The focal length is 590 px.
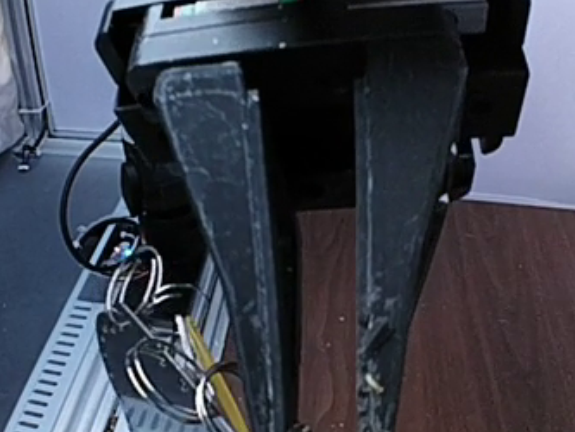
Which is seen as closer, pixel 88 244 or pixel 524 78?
pixel 524 78

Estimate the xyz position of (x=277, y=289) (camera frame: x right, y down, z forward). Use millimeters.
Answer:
(-2, 13, 105)

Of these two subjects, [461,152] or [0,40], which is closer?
[461,152]

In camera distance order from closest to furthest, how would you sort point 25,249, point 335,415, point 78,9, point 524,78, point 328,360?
point 524,78 → point 335,415 → point 328,360 → point 25,249 → point 78,9

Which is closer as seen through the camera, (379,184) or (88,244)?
(379,184)

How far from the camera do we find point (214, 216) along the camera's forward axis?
0.11 m

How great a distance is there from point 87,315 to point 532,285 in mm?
444

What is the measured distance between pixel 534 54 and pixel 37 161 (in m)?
0.64

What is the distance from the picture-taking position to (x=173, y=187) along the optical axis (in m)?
0.51

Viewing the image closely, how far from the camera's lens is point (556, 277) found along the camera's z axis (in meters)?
0.58

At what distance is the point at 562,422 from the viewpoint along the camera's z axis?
442 millimetres

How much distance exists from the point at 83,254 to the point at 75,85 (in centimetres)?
26.0

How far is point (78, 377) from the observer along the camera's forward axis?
1.519 feet

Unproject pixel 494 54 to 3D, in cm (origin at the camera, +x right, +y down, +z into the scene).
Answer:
(5.0, -3.8, 13.1)

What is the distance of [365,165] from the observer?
0.349 ft

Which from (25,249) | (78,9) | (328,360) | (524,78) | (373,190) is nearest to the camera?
(373,190)

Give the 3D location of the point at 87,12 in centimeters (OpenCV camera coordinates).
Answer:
(-24.3, -24.8, 66.0)

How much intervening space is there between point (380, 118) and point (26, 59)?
0.70 metres

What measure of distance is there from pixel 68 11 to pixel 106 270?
335 millimetres

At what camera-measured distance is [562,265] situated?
59.8cm

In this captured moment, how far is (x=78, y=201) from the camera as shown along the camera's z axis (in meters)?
0.65

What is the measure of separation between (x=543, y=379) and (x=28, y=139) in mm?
679

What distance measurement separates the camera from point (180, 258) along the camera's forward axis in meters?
0.56
